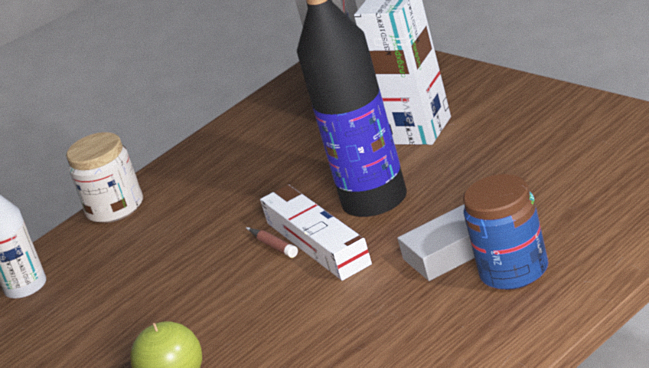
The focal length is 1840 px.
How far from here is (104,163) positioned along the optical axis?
2.476 m

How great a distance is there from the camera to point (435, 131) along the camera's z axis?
8.166 feet

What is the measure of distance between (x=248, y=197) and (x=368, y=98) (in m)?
0.280

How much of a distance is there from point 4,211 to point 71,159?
155 mm

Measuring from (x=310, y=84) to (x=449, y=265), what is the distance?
0.288 meters

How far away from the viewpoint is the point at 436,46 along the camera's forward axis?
4.076 meters

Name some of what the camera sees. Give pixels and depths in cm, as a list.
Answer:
- box (316, 231): 229.1 cm
- jar (504, 231): 210.3 cm

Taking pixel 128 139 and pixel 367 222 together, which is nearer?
pixel 367 222

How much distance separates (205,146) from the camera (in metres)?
2.640

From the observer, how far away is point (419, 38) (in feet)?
7.997

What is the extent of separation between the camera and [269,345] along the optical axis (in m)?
2.179

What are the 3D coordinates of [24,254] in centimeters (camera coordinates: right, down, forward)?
(-39.1, 9.1, 239.0)

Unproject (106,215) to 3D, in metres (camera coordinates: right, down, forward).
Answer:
(-0.298, 0.042, 2.509)

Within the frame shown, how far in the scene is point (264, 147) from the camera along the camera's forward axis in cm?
259.2

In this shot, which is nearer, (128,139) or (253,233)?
(253,233)

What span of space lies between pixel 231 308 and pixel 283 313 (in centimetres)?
7.5

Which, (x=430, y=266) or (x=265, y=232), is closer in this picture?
(x=430, y=266)

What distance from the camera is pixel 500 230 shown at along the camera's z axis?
2102 millimetres
